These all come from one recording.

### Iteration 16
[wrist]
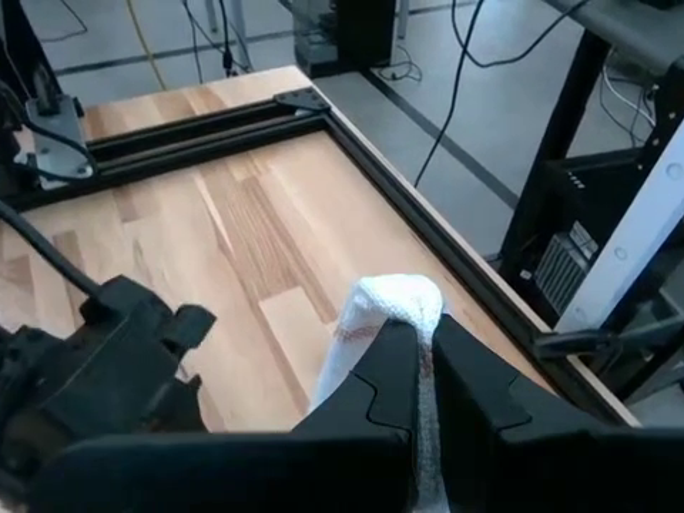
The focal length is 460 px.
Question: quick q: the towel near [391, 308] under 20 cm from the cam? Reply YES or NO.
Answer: YES.


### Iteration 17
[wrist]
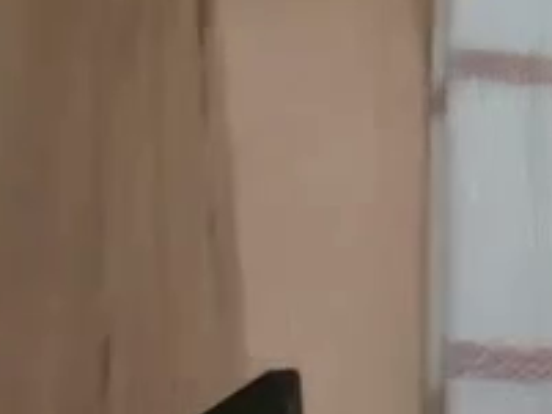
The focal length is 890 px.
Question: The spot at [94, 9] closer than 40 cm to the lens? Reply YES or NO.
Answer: YES.

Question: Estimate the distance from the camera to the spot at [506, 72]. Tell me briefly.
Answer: It's 17.8 cm away.

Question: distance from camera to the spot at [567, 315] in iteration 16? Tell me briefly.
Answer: Looks like 40.4 cm.

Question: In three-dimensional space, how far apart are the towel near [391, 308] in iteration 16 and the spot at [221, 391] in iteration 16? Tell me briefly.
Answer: I'd say 32.2 cm.

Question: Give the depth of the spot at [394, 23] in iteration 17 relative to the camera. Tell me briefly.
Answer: It's 18.1 cm away.

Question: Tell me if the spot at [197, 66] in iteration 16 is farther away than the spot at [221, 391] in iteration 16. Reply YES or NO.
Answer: YES.

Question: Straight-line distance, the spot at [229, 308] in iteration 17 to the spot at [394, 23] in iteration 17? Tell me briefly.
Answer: About 6.8 cm apart.

